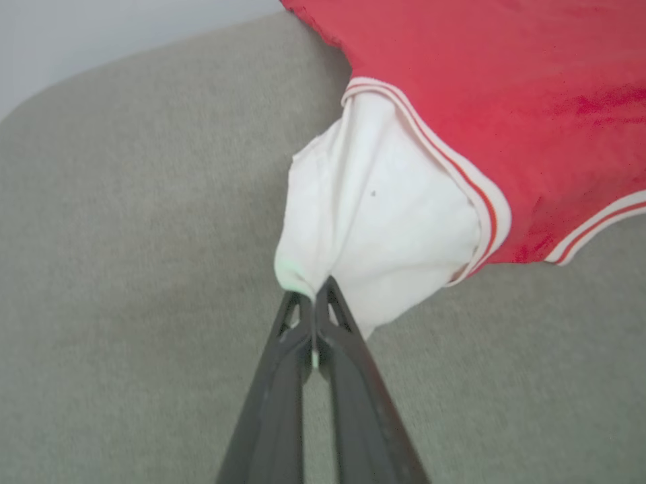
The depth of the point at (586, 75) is eight inches.
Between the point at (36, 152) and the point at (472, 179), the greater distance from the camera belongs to the point at (36, 152).
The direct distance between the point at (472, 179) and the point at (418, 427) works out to six inches.
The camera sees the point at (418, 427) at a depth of eight inches.
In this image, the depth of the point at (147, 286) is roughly nine inches.
